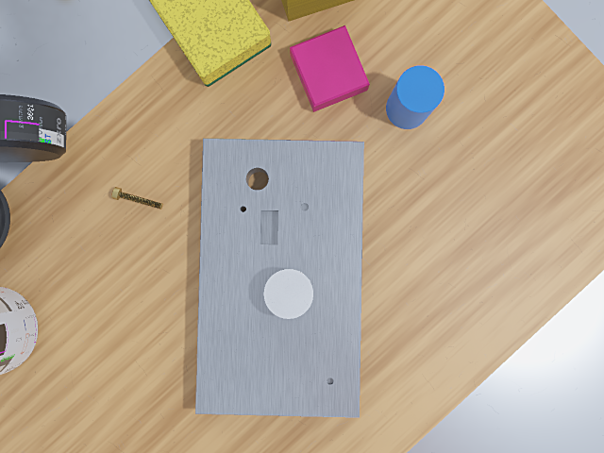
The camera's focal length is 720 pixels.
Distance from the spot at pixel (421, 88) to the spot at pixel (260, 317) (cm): 19.9
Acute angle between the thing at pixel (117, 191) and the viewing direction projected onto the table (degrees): 75
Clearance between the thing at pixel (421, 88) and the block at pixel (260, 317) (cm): 3.0
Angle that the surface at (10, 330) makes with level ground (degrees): 90
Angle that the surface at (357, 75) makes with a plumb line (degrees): 90
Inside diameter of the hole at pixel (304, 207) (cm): 0.6
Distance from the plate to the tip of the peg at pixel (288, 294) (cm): 2.5
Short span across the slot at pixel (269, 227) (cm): 1.3
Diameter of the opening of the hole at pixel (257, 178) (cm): 1.7
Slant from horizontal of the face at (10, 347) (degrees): 90
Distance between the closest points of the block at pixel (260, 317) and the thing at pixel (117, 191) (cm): 3.2
